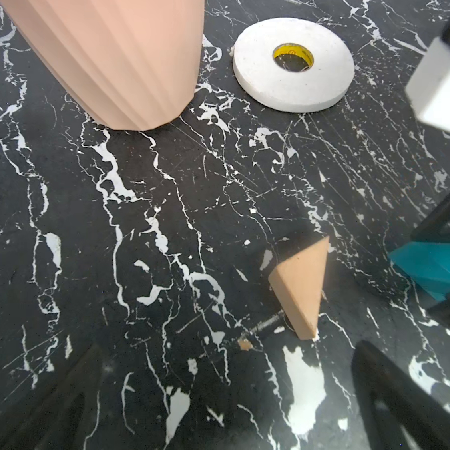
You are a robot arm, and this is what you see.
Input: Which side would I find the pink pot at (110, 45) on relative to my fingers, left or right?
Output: left
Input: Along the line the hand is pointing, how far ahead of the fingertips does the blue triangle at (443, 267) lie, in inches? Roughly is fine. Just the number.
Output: 2
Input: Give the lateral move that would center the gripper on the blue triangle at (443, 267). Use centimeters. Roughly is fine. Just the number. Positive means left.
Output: -12
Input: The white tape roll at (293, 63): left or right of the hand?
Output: right
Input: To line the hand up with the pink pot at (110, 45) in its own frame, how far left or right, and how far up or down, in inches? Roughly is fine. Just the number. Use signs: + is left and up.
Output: (3, 4)
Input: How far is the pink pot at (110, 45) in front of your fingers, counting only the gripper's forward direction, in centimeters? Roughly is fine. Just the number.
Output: 11
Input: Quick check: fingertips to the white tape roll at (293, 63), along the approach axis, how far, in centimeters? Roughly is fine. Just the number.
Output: 25
